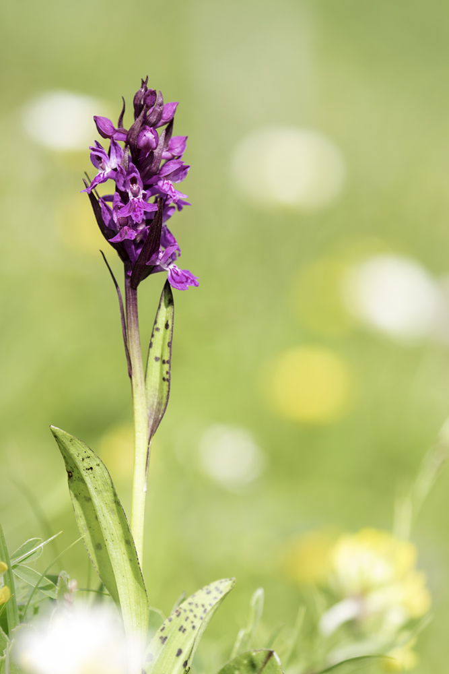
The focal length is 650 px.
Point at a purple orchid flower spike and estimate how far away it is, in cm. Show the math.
Pixel: (142, 187)
Opposite edges: (142, 79), (146, 276)
Size in the image = √((146 − 142)² + (276 − 79)²) = 197 px
True size ≈ 5.6 cm
Distance = focal length × true size ÷ size in the image = 650 × 5.6 ÷ 197 = 18.5 cm
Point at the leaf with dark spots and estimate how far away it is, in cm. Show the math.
Pixel: (105, 531)
Opposite edges: (52, 426), (143, 632)
Size in the image = √((143 − 52)² + (632 − 426)²) = 225 px
True size ≈ 6.1 cm
Distance = focal length × true size ÷ size in the image = 650 × 6.1 ÷ 225 = 17.6 cm
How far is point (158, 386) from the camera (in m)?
0.193
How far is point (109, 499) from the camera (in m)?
0.178
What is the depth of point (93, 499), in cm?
17.9
